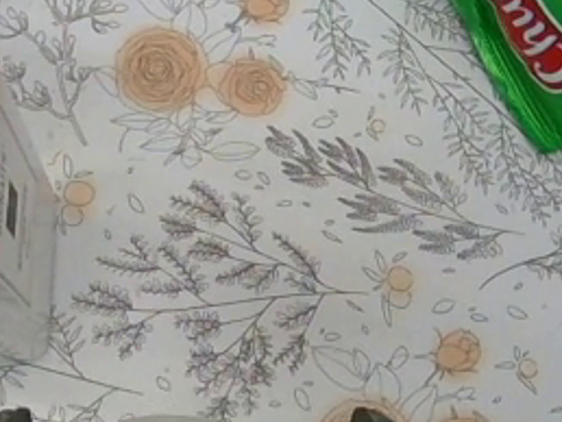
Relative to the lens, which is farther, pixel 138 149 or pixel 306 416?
pixel 138 149

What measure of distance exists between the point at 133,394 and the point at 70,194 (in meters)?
0.088

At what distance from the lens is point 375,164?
14.81 inches

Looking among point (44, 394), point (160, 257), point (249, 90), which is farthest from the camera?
point (249, 90)

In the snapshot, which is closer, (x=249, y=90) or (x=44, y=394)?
(x=44, y=394)

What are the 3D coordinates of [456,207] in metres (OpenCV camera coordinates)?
(0.074, 0.000, 0.374)

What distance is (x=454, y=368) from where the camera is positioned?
0.354m

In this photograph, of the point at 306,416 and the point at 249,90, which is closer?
the point at 306,416

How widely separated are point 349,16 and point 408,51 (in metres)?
0.030

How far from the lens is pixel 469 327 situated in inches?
14.16

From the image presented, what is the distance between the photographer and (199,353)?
34.4 centimetres

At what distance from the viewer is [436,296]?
0.362m

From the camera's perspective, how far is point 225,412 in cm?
33.8

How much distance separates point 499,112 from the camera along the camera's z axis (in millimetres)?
390

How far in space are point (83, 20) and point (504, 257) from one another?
208 mm

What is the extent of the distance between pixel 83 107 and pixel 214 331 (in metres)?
0.112

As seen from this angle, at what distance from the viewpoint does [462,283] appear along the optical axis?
1.197 ft

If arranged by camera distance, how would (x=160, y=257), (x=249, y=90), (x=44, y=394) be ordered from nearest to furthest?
(x=44, y=394), (x=160, y=257), (x=249, y=90)

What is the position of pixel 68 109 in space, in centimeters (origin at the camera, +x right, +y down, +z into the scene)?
(-9.1, -4.3, 36.8)

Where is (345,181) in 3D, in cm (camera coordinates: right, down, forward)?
(2.7, -1.2, 37.2)

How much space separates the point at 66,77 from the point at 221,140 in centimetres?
7.2

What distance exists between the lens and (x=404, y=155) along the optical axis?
1.242ft

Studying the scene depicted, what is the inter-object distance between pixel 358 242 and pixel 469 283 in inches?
1.94
